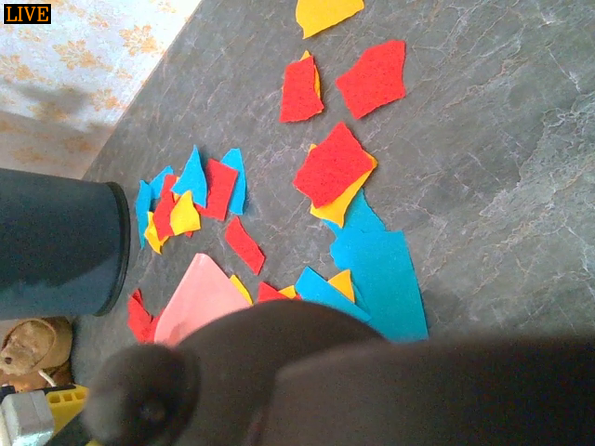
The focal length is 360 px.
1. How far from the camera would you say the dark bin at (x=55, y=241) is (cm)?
Maybe 49.3 cm.
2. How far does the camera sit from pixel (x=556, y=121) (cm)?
Depth: 19.8 cm.
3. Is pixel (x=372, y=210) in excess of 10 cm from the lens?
yep
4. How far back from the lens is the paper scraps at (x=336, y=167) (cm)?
It's about 29.3 cm away.
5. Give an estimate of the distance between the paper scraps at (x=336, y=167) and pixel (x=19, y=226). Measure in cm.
43.2 cm
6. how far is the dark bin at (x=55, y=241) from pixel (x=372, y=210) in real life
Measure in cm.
Around 44.8 cm.
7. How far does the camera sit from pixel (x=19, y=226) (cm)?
Estimated at 46.7 cm.
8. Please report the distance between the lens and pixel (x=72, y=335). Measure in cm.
67.9 cm.
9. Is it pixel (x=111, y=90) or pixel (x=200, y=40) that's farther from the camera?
Pixel (x=111, y=90) is the farther one.
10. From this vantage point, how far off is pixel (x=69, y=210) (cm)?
About 51.6 cm from the camera.
